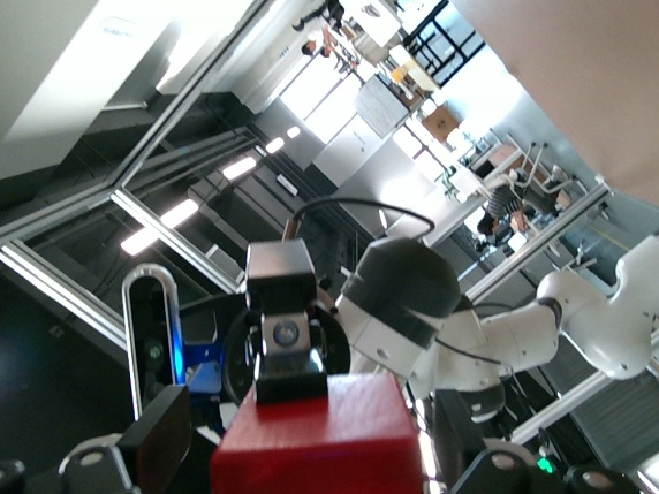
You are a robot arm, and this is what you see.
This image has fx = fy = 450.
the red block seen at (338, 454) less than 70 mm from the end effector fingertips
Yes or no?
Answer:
yes
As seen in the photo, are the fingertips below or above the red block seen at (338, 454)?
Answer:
above
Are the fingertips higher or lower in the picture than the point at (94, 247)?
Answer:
lower
